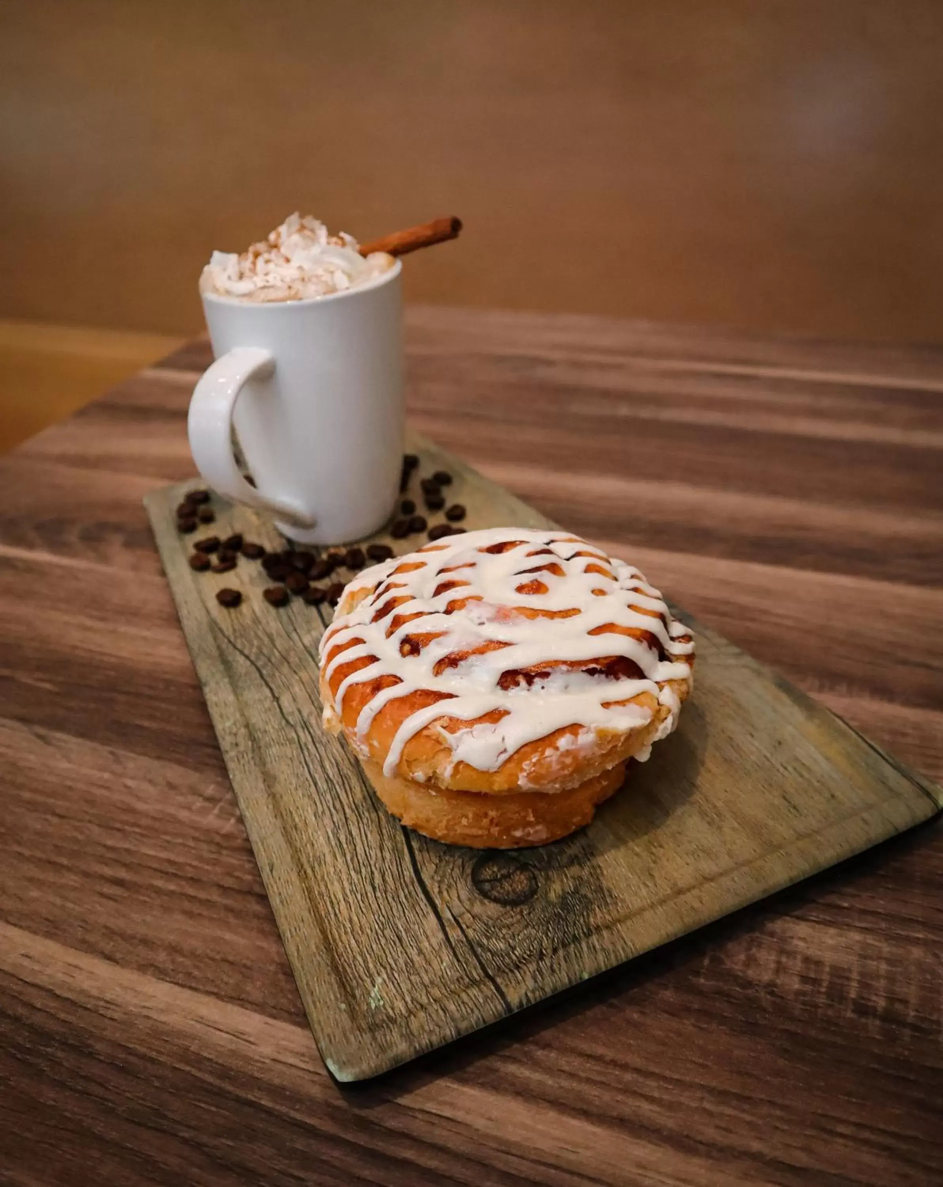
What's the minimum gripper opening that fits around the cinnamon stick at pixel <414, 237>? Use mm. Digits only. 10
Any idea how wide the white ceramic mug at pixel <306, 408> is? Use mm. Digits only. 91
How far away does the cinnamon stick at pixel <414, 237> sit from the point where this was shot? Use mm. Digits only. 566
